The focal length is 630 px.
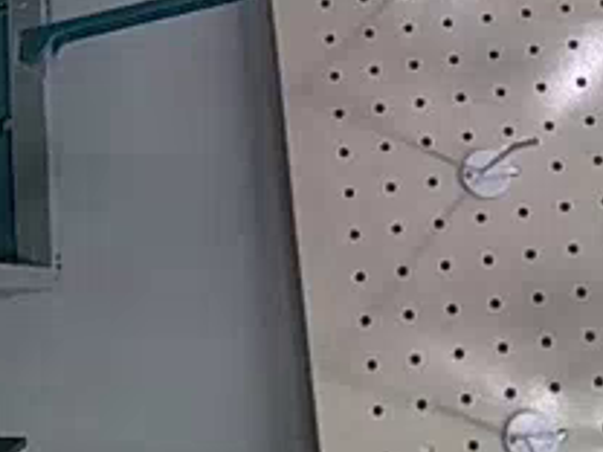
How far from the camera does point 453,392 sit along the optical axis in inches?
16.06

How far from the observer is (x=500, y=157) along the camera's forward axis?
1.385 feet

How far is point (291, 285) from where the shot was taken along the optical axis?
0.459 metres

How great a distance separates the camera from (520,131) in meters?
0.427

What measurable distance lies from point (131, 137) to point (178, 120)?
0.038 metres

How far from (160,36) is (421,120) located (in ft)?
0.721

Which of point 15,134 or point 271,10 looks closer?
point 15,134

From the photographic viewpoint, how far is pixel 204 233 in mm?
472

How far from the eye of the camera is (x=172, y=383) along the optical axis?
0.459 meters

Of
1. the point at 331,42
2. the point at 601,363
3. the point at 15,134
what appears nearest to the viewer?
the point at 15,134

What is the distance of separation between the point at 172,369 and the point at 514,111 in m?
0.304

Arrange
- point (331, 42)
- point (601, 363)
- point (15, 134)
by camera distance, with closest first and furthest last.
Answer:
1. point (15, 134)
2. point (601, 363)
3. point (331, 42)

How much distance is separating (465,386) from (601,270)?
0.393 feet

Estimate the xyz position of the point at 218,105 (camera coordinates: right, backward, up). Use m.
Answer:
(-0.063, -0.484, 0.093)

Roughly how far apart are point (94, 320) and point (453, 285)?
0.260 metres

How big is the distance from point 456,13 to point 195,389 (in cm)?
33.0

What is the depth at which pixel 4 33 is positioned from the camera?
0.331 metres

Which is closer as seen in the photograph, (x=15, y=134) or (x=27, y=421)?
(x=15, y=134)

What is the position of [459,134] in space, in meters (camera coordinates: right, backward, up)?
(0.111, -0.431, 0.064)

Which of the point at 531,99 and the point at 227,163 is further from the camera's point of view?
the point at 227,163

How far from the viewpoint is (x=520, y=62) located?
43.3 centimetres

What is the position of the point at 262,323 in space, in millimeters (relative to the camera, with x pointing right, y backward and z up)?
(-27, -458, -69)

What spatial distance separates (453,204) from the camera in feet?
1.393
